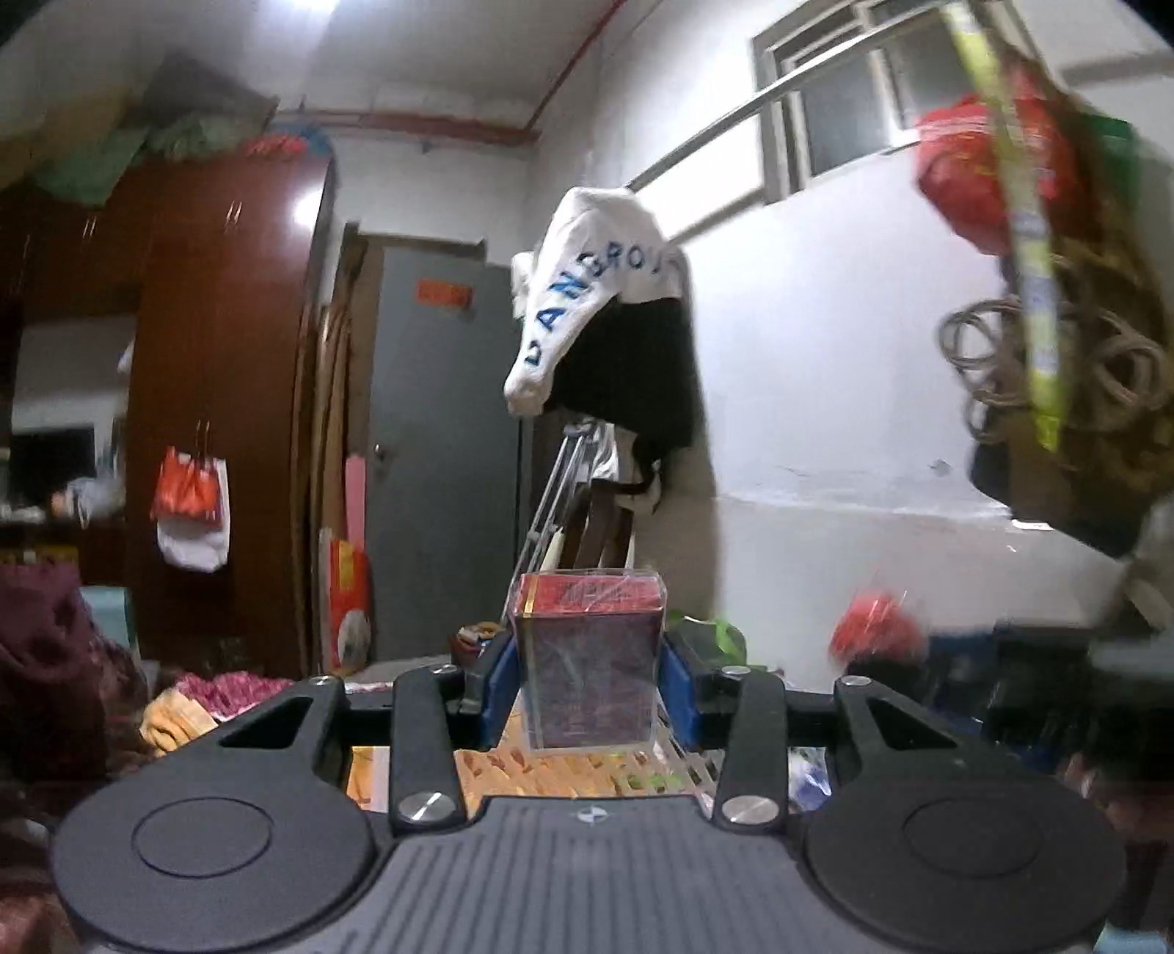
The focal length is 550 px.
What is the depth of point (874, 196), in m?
0.792
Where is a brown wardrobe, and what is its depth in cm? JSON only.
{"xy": [221, 368], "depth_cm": 180.0}
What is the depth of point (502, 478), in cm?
271.8
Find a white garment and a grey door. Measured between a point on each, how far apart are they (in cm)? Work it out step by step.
White garment: pixel (588, 287), depth ≈ 112.9 cm
Grey door: pixel (441, 456), depth ≈ 257.0 cm
Gap in the image plane ≈ 73.5 cm
Depth gap = 257.0 − 112.9 = 144.1 cm
Distance = √(gap in the image plane² + depth gap²) = √(73.5² + 144.1²) = 161.8 cm
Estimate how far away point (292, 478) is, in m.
2.003
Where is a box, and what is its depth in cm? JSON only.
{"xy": [591, 657], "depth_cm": 14.0}
